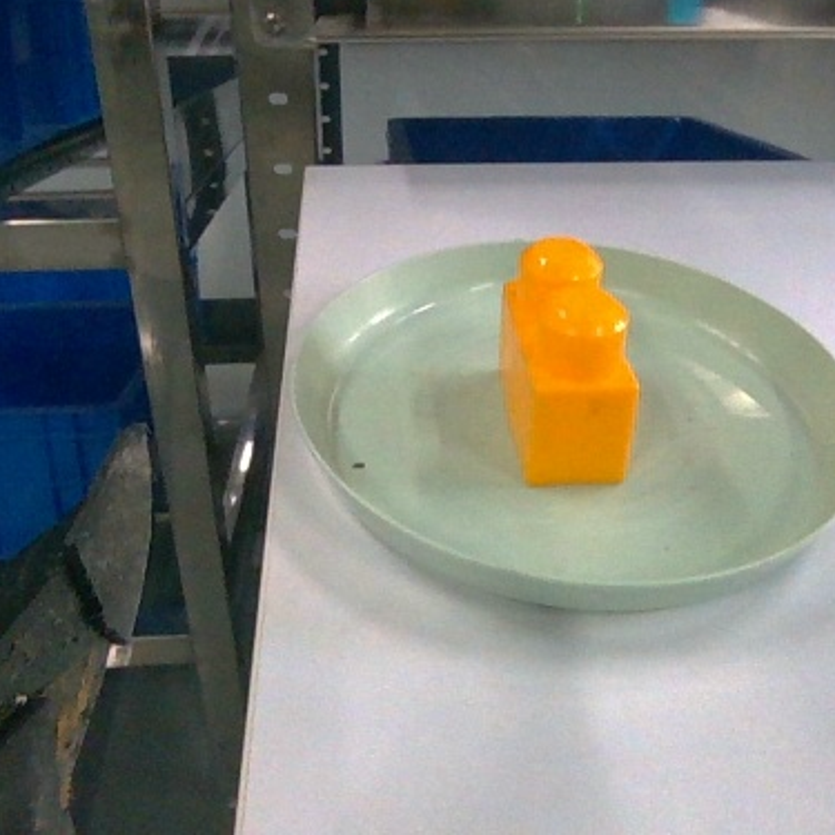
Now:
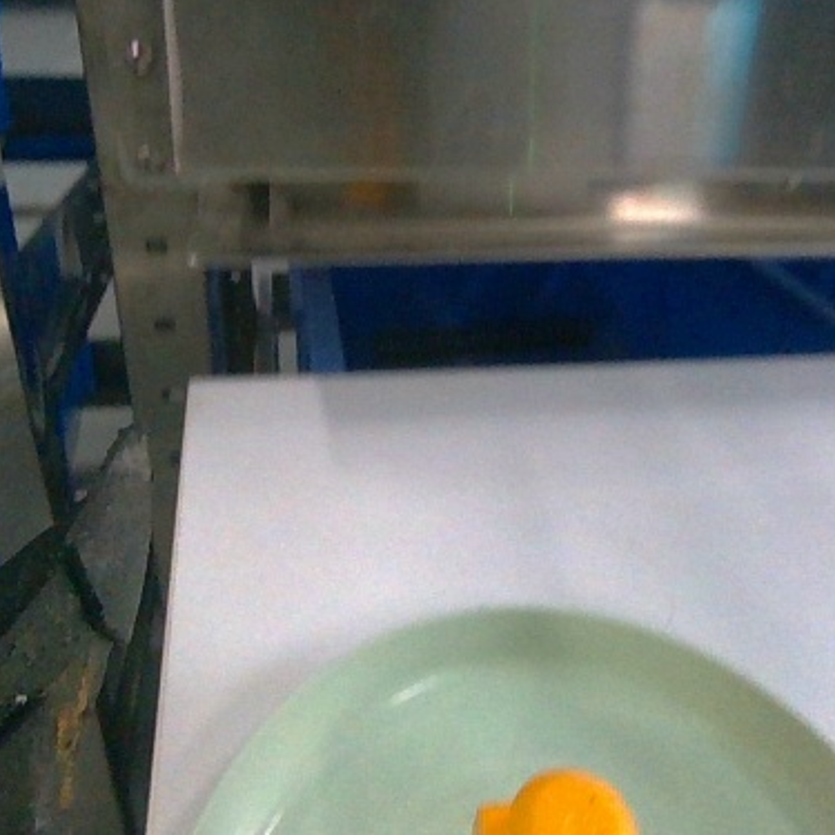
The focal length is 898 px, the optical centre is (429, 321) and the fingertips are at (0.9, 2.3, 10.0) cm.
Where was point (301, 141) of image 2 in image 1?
out of view
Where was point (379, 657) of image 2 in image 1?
[444, 262]
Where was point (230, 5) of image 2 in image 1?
out of view
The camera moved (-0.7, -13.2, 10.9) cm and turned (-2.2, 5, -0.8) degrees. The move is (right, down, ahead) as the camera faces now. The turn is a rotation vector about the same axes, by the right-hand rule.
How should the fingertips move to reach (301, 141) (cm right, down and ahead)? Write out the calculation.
Match in image 1: out of view, so can't triangulate
Depth ≈ 29.5 cm
Right of the camera = (x - centre x) × depth / focal length = (301 - 429) × 29.5 / 898 = -4.2 cm
Down from the camera = (y - centre y) × depth / focal length = (141 - 321) × 29.5 / 898 = -5.9 cm
Offset = (right, down, depth) - fingertips = (-4.2, -5.9, 29.5) - (0.9, 2.3, 10.0) = (-5.1, -8.2, 19.5) cm
Between the fingers? no
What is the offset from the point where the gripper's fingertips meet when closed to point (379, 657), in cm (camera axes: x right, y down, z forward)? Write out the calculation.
Match in image 1: (444, 262)
Lens distortion: small
With the camera's turn undone = (444, 262) rotated by (2.2, -5, 0.8) degrees = (367, 227)
Disparity in y = 227 - 657 = -430 px
Pixels from centre = 227 - 321 = -94 px
Depth = (focal length × move down - pixels from centre × move ahead) / disparity = (898 × (-13.2) - (-94) × 10.9) / (-430) = (-11853.6 - (-1024.6)) / (-430) = -10829 / (-430) = 25.2 cm
Right of the camera = (x - centre x) × depth / focal length = (379 - 429) × 25.2 / 898 = -1.4 cm
Down from the camera = (y - centre y) × depth / focal length = (657 - 321) × 25.2 / 898 = 9.4 cm
Offset = (right, down, depth) - fingertips = (-1.4, 9.4, 25.2) - (0.9, 2.3, 10.0) = (-2.3, 7.1, 15.2) cm
Between the fingers? no
